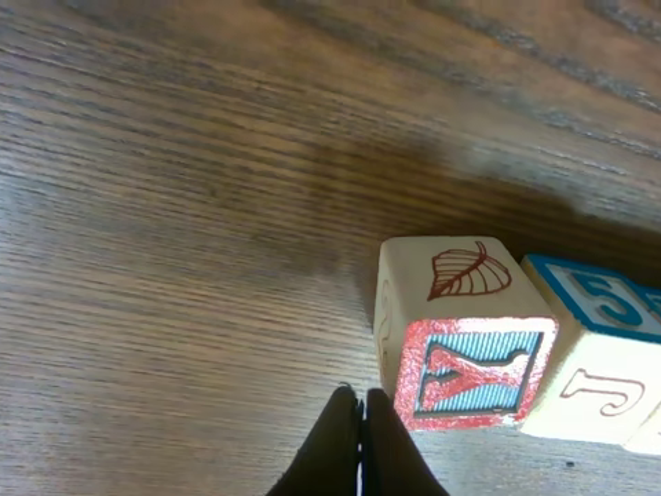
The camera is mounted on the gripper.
Compare the depth of point (167, 382) and the pale wooden red-Y cube seen at (473, 372); which is closer to the camera?
the pale wooden red-Y cube seen at (473, 372)
Compare the depth of point (32, 369) and point (479, 53); which is closer to the camera?
point (479, 53)
Compare the depth of point (260, 93) and point (50, 447); which is closer to the camera?
point (260, 93)
Guess how far point (33, 372) is from the lens.
4.6 inches
How much distance separates the camera from point (156, 409)?
5.0 inches
What is the direct line distance between the pale wooden red-Y cube seen at (473, 372) and point (32, 369)?
4.3 inches
Measure how far point (167, 382) and point (50, 447) are from each other.
1.7 inches
